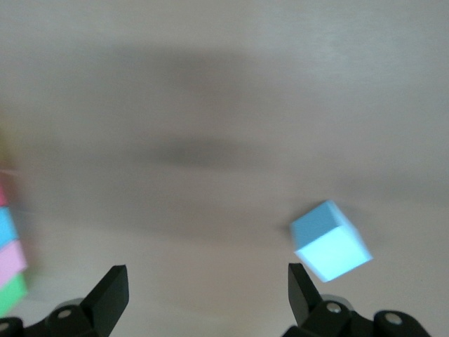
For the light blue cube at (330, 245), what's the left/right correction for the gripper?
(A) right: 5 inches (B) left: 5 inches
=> A
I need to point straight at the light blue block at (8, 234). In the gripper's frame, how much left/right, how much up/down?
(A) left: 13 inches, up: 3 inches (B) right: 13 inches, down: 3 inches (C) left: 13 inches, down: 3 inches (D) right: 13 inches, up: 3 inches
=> C
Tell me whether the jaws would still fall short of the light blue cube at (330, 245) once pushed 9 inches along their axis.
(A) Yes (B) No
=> B
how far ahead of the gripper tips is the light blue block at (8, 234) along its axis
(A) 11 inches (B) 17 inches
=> A
